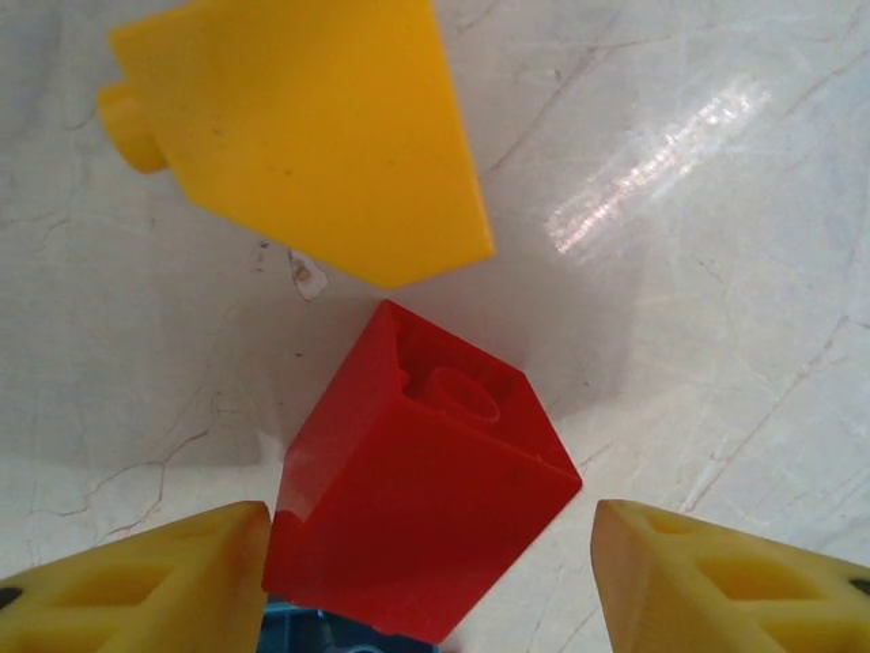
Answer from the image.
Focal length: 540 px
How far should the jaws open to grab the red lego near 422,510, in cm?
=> approx. 4.3 cm
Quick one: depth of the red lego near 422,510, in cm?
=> approx. 7.3 cm
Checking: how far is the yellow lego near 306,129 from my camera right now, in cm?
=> approx. 5.1 cm
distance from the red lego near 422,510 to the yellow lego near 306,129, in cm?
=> approx. 5.0 cm
